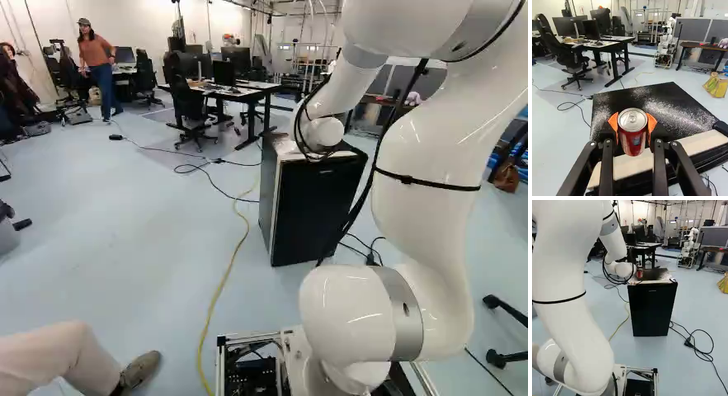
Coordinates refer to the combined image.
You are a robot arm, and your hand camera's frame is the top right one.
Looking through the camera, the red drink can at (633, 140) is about 174 mm away.
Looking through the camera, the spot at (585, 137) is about 1157 mm away.
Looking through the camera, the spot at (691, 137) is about 304 mm away.
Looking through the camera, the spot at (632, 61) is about 3373 mm away.
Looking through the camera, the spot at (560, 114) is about 1472 mm away.
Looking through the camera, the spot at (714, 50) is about 2515 mm away.
